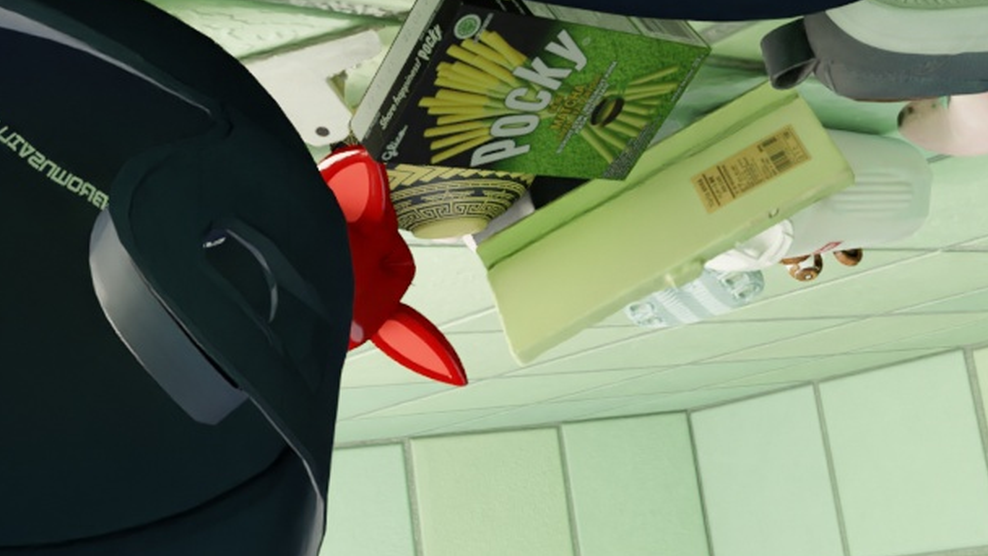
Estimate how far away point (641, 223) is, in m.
0.734
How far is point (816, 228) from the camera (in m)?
0.866
